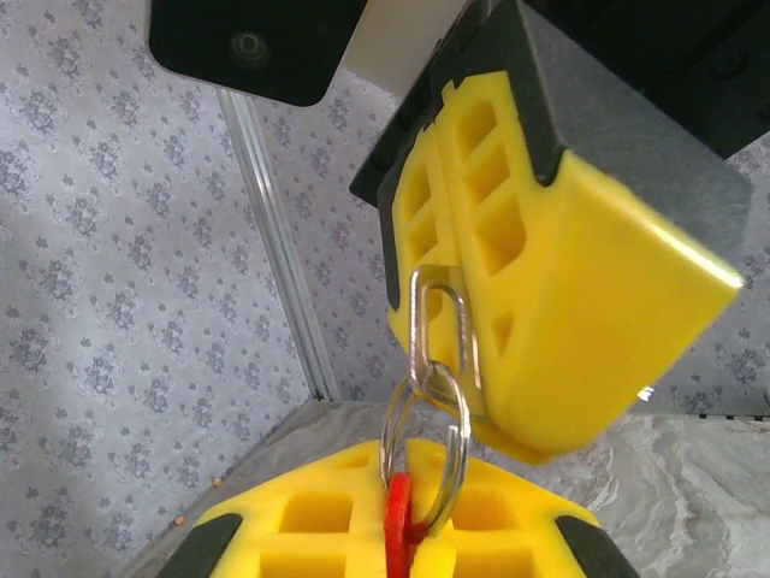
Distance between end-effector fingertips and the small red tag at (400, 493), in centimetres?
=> I'd put it at 2.5 centimetres.
